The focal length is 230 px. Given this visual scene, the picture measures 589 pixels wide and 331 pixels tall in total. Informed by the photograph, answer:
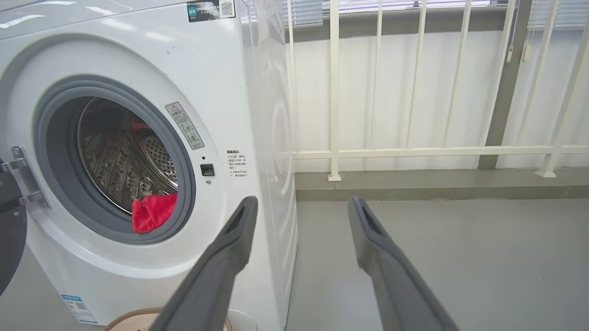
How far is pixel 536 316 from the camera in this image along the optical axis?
546 mm

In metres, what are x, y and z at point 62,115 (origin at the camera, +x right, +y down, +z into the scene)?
(-0.432, -0.093, 0.429)

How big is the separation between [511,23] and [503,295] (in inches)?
46.08

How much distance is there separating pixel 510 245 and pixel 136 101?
122.7 centimetres

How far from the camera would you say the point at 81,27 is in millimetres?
337

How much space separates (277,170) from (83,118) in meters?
0.425

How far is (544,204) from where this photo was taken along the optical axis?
1069 mm

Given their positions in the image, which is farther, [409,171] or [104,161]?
[409,171]

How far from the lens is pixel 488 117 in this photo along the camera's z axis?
3.851ft

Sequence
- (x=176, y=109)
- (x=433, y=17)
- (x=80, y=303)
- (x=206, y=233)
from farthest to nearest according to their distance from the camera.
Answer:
(x=433, y=17)
(x=80, y=303)
(x=206, y=233)
(x=176, y=109)

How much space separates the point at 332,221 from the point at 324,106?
1.944 feet

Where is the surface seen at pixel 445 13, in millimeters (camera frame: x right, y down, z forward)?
(684, -689, 1078)

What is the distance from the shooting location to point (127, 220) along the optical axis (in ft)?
1.683

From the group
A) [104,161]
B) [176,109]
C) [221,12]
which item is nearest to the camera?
[221,12]

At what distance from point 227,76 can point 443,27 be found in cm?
120.3

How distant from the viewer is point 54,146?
1.470ft

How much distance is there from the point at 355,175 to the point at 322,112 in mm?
407

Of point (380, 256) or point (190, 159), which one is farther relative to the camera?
point (190, 159)

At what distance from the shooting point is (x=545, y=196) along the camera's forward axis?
1.118m

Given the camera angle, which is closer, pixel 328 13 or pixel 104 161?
pixel 104 161

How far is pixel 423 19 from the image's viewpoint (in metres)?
1.061

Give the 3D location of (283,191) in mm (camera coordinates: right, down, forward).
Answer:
(-28, 66, 586)

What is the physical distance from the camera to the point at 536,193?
3.680 ft
